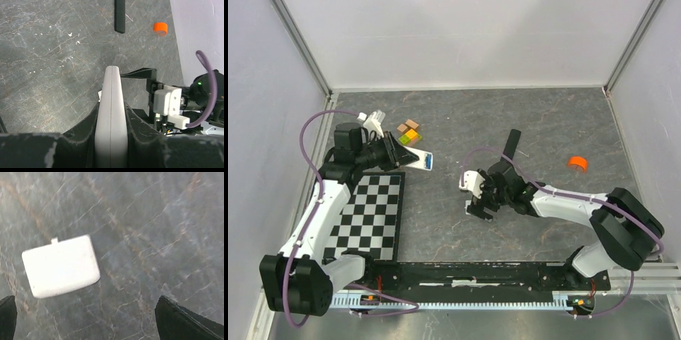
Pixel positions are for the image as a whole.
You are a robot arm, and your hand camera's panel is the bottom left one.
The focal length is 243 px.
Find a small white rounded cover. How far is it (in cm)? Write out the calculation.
Location: (60, 272)
Endpoints: (27, 275), (95, 255)
Span in the image = sqrt((95 - 27)^2 + (275 - 255)^2) = 71 px
Real span ≈ 4.9 cm
Distance from the camera = focal length * real span / span in the image = 243 * 4.9 / 71 = 16.8 cm
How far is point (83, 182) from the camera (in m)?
0.172
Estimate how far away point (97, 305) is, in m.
0.181
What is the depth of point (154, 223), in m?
0.182
